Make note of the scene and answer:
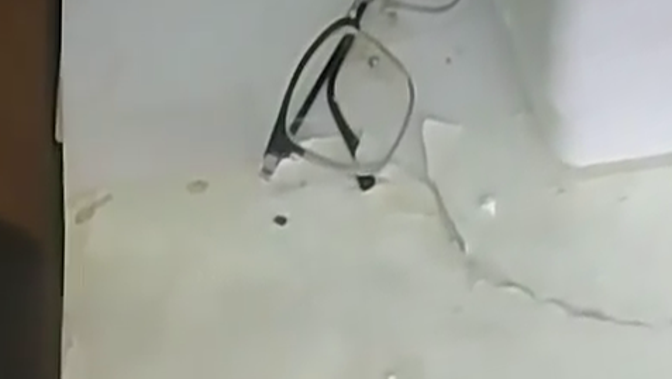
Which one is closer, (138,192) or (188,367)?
(188,367)

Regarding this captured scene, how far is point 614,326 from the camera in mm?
324

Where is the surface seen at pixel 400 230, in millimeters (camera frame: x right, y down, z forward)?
(21, 13, 355)

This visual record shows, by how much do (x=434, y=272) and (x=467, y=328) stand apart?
23mm

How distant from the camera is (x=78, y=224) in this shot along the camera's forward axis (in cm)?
36.7

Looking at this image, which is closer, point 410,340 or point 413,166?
point 410,340

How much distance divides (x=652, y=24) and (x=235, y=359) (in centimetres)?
15.4

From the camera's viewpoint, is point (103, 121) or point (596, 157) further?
point (103, 121)

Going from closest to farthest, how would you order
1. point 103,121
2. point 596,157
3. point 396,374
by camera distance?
1. point 396,374
2. point 596,157
3. point 103,121

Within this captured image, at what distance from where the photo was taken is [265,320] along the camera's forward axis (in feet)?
1.097

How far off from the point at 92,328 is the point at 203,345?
36 mm

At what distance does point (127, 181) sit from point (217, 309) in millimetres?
72

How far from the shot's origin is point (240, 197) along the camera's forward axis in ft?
1.205

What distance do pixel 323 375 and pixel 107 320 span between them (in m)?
0.070

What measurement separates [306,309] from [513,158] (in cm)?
9.1

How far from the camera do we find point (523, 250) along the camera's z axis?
0.345 m

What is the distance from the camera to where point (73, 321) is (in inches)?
13.22

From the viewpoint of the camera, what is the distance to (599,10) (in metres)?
0.299

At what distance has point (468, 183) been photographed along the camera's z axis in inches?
14.41

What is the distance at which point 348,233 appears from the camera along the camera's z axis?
0.355m

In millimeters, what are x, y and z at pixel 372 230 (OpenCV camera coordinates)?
(12, 13, 356)

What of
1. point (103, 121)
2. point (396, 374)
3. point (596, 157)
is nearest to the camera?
point (396, 374)

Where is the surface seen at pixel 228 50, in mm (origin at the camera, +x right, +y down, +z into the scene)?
(-49, -63, 498)
